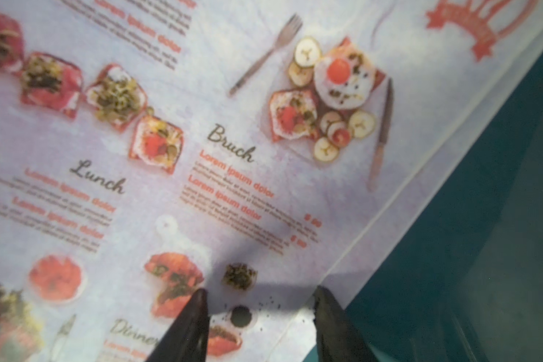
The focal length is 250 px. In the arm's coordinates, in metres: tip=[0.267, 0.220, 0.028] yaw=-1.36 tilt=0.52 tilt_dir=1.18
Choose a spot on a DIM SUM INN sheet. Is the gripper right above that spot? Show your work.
DIM SUM INN sheet: pixel (118, 179)
Where the gripper would land: (261, 304)
Gap right in the image ≈ -0.036 m
Gap up in the image ≈ 0.049 m
Image right, in the arm's axes = (cos(yaw), sin(yaw)) = (cos(-1.36), sin(-1.36)) = (0.209, -0.978)
Image up, in the arm's axes = (-sin(yaw), cos(yaw)) = (0.978, 0.209)
Move = gap right · image right + gap up · image up = -0.036 · (0.209, -0.978) + 0.049 · (0.978, 0.209) = (0.040, 0.045) m
Goal = tip + move = (0.267, 0.220) + (0.040, 0.045) = (0.307, 0.265) m
Length of the move = √(0.040² + 0.045²) = 0.060 m
Lined up (within 0.02 m)? 0.060 ≥ 0.02, so no
